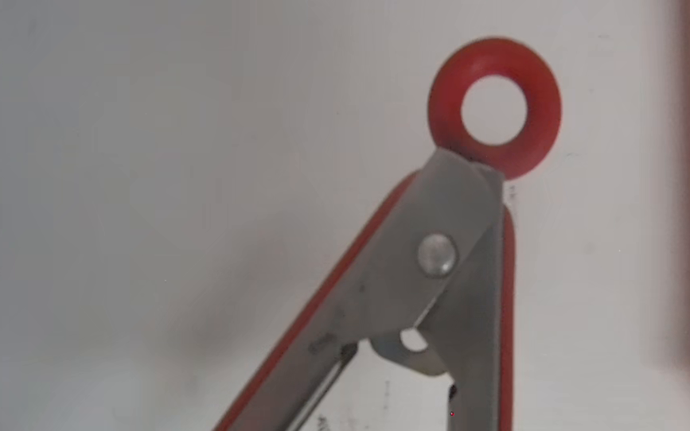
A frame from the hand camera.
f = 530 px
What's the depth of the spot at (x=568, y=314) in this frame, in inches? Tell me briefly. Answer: From the lens, the spot at (x=568, y=314) is about 6.4 inches away.
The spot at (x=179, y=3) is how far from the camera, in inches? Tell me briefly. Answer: The camera sees the spot at (x=179, y=3) at a depth of 7.5 inches.
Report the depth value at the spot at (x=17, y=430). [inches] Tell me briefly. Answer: The camera is separated from the spot at (x=17, y=430) by 6.6 inches.
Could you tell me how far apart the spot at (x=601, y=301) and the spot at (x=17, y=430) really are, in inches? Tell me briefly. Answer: A string stretched from the spot at (x=601, y=301) to the spot at (x=17, y=430) would measure 6.9 inches.
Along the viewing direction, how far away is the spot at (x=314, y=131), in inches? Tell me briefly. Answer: The camera is separated from the spot at (x=314, y=131) by 7.1 inches.
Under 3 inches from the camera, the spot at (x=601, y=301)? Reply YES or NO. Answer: NO.
